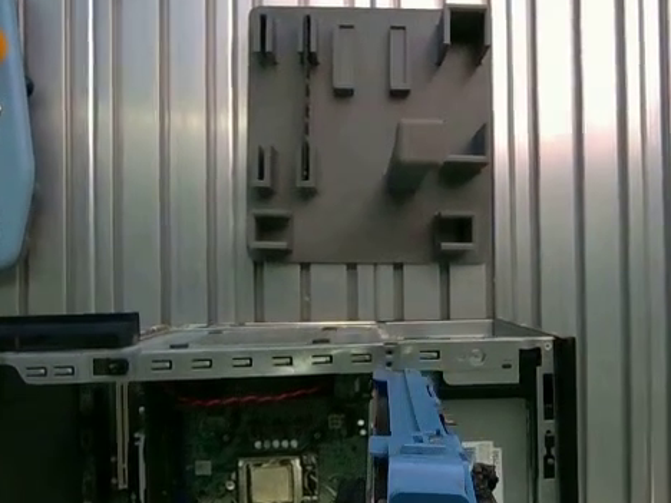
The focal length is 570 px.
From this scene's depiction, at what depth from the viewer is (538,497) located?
310 mm

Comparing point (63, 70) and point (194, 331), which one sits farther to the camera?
point (63, 70)

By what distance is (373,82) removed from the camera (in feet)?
1.58

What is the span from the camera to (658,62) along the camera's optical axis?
0.48 metres

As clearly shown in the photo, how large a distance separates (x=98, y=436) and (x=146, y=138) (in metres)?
0.25

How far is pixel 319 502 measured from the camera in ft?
1.51

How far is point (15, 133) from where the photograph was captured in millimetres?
463

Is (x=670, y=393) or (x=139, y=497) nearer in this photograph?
(x=139, y=497)

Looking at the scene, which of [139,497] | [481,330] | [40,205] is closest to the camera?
[139,497]

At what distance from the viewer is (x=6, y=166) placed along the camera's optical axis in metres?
0.46

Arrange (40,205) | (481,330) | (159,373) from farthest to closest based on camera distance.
(40,205)
(481,330)
(159,373)

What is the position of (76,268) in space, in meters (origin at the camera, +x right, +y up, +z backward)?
(-0.218, -0.015, -0.495)

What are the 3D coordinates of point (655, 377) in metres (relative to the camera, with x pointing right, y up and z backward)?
(0.280, -0.110, -0.469)

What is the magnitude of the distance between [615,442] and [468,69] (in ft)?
1.14

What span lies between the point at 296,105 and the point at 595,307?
1.016 feet

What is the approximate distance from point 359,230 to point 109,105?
0.24 m

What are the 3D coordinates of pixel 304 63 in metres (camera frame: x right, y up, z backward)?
(-0.025, 0.155, -0.478)

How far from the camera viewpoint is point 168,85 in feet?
1.65

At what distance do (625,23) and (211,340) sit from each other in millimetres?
440

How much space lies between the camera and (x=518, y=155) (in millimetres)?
484

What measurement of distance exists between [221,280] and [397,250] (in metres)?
0.15

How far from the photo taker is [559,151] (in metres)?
0.48

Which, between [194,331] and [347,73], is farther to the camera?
[347,73]
